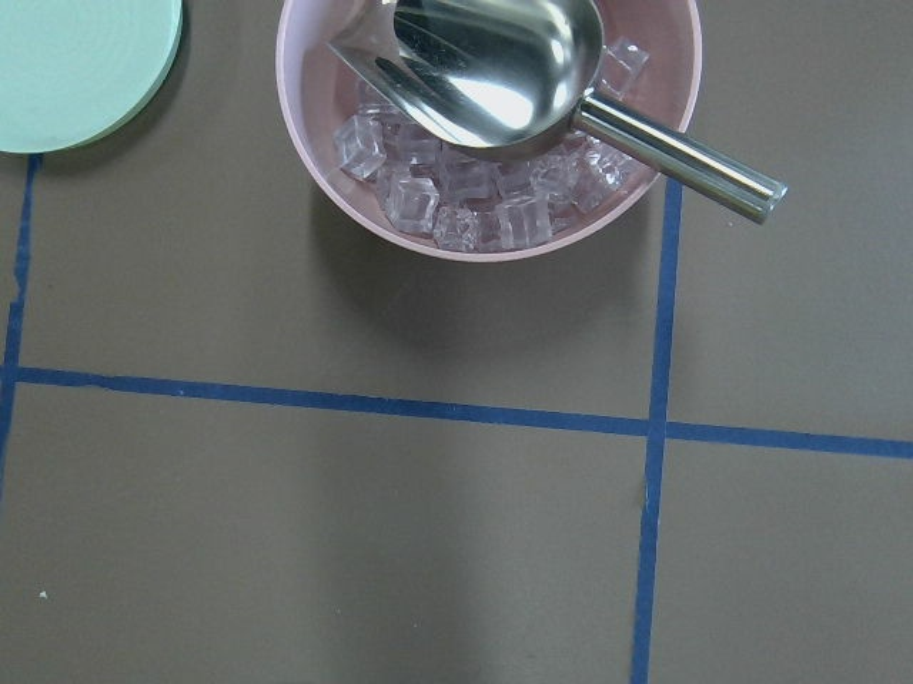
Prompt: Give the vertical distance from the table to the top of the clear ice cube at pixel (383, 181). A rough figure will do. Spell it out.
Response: Five centimetres.

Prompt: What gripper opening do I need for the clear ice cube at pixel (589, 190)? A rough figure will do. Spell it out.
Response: Two centimetres.

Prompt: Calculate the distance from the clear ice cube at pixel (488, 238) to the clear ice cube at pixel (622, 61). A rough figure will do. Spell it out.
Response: Twelve centimetres.

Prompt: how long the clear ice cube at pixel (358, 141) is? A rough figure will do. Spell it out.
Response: Four centimetres.

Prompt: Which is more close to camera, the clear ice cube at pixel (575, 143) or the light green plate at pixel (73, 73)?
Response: The clear ice cube.

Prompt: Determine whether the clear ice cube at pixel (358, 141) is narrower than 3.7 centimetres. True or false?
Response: True.

